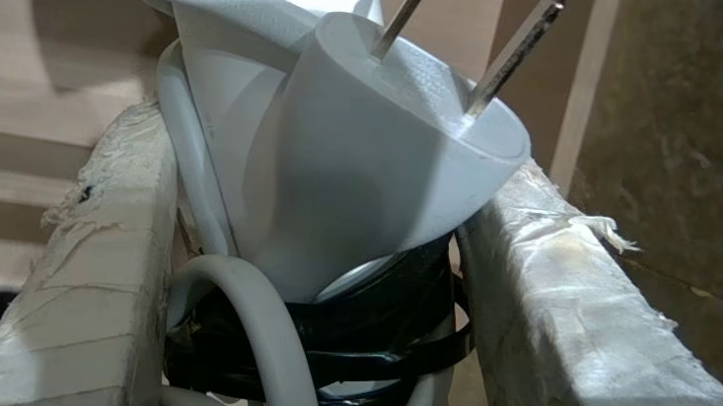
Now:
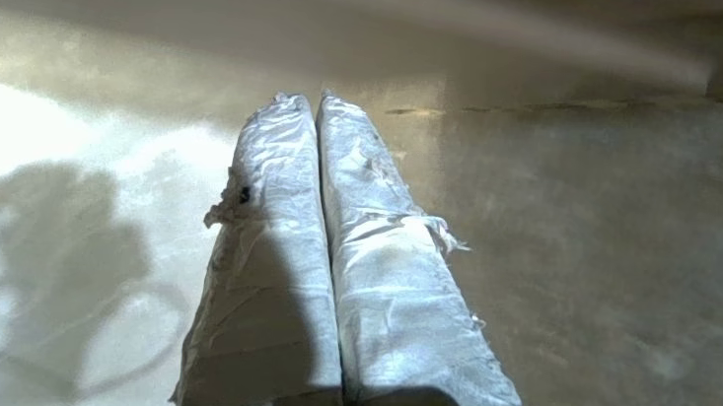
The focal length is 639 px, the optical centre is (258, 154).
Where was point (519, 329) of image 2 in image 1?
[661, 75]
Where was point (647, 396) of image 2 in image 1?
out of view
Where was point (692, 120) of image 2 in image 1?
out of view
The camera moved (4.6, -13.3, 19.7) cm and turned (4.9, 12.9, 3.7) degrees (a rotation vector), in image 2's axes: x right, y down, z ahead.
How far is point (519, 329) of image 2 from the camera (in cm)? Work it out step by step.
Match in image 1: (661, 75)
Lens distortion: small
Without the rotation = (661, 75) rotated by (-4.9, -12.9, -3.7) degrees = (477, 117)
Disparity in y = 117 − 329 = -212 px
Pixels from centre = 117 − 154 = -37 px
Depth = (focal length × move down − pixels from centre × move ahead) ÷ disparity = (639 × (-13.3) − (-37) × 19.7) ÷ (-212) = (-8498.7 − (-728.9)) ÷ (-212) = -7769.8 ÷ (-212) = 36.6 cm
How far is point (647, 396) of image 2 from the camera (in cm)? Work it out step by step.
Match in image 1: out of view, so can't triangulate
Depth by eye ≈ 29.0 cm
